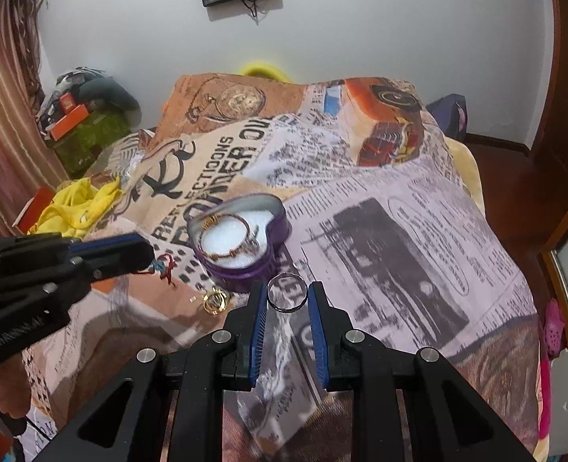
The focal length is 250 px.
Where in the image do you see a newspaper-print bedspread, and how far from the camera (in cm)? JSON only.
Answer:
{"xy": [391, 221], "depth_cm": 23.5}

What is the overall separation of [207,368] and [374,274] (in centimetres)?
16.7

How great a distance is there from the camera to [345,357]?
71 millimetres

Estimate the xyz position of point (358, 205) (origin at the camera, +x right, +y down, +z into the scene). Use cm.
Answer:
(8.1, -2.8, 25.9)

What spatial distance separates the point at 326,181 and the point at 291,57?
1210 mm

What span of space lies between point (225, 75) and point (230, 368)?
2.552 feet

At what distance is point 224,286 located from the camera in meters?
0.212

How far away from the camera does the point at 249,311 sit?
93 millimetres

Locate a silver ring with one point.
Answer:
(286, 293)

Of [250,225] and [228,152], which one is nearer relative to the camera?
[250,225]

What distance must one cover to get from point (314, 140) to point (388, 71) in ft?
3.920

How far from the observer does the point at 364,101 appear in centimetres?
54.8

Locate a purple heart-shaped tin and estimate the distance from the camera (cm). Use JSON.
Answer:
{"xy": [269, 258], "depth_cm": 20.1}

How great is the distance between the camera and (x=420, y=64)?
3.306ft

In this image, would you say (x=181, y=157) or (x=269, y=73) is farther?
(x=269, y=73)

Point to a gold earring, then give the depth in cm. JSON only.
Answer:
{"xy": [215, 304], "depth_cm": 20.3}

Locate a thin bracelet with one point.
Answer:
[227,240]

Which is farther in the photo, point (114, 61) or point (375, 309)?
point (114, 61)

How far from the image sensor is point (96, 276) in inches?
3.80

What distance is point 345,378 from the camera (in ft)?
0.211

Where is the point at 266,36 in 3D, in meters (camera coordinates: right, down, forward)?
(-0.096, -1.052, 1.028)

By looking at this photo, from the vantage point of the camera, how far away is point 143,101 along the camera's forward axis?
1.333 metres
